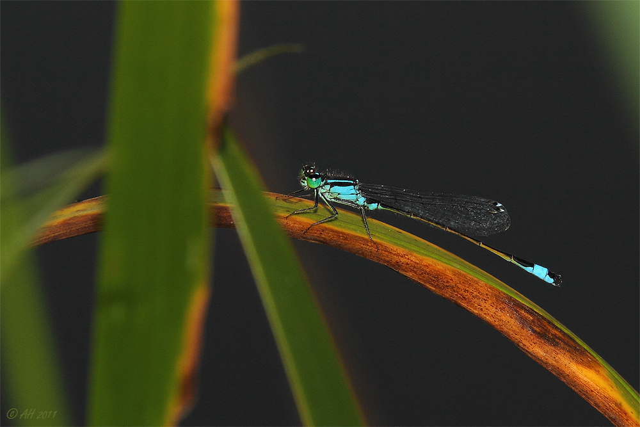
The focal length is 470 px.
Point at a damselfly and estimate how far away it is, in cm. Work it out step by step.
Location: (418, 207)
Opposite edges: (301, 178), (558, 274)
Apparent span = √((558 - 301)² + (274 - 178)²) = 274 px
Actual span ≈ 3.1 cm
Distance = focal length · actual span / apparent span = 470 · 3.1 / 274 = 5.3 cm
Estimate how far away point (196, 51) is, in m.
0.02
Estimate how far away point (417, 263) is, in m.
0.03
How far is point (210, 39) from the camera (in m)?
0.02
